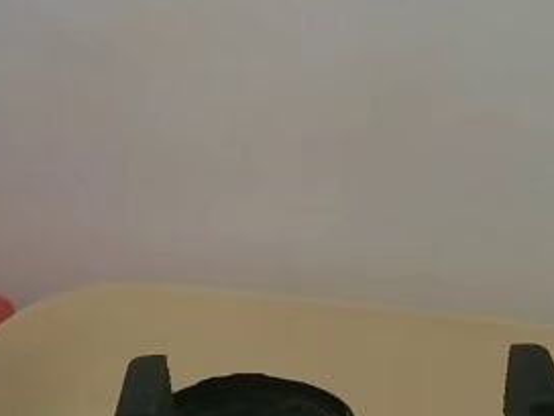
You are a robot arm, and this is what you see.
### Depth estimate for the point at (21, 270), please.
46 centimeters

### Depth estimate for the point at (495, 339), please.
34 centimeters

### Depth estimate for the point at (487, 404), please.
35 centimeters

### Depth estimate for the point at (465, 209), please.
38 centimeters

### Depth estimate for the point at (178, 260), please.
43 centimeters

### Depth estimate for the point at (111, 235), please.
43 centimeters

